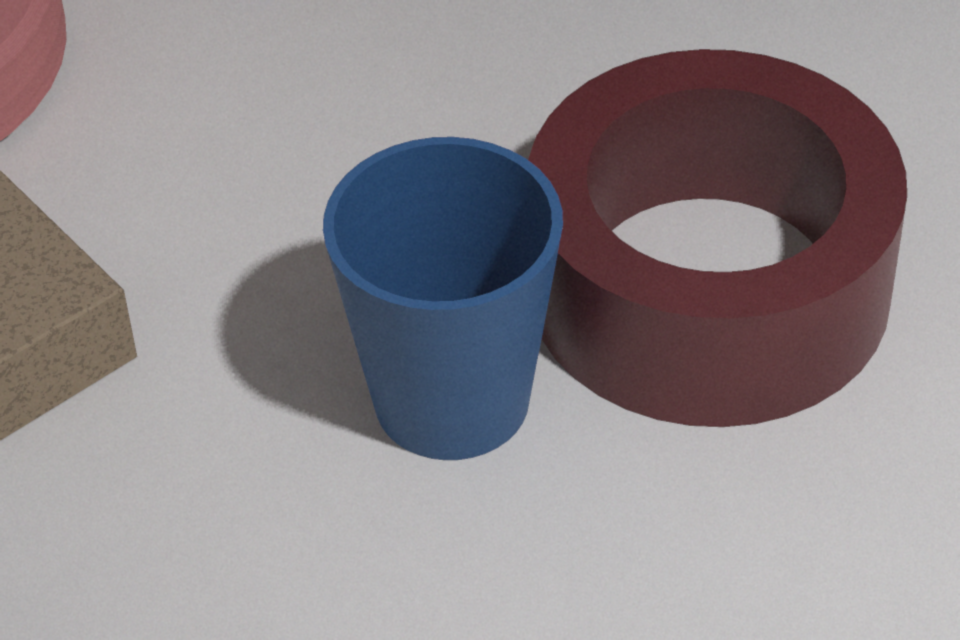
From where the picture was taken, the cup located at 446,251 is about 70.5 cm away.
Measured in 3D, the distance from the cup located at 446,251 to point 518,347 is 5.1 cm.
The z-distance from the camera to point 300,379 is 72.4 cm.
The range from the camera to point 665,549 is 67.9 cm.
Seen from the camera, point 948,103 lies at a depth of 79.7 cm.
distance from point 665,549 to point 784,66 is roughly 16.0 cm
